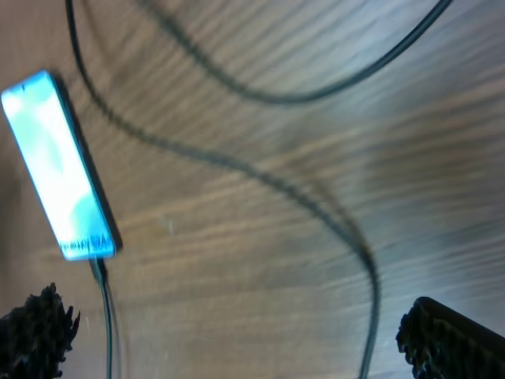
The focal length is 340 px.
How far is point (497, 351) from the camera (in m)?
0.065
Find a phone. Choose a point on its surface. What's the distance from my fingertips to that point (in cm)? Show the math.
Where the fingertips would meet: pixel (244, 313), depth: about 9.5 cm
Phone: pixel (36, 103), depth: about 27.7 cm
Ahead = object depth - fingertip depth = 27.7 - 9.5 = 18.2 cm
Right of the fingertips: about -17.1 cm
Down from the fingertips: about -10.4 cm
Straight-line distance = sqrt(ahead^2 + right^2 + down^2) = sqrt(18.2^2 + (-17.1)^2 + (-10.4)^2) = 27.1 cm
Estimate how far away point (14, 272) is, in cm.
38.0
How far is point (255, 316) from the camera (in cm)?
26.1
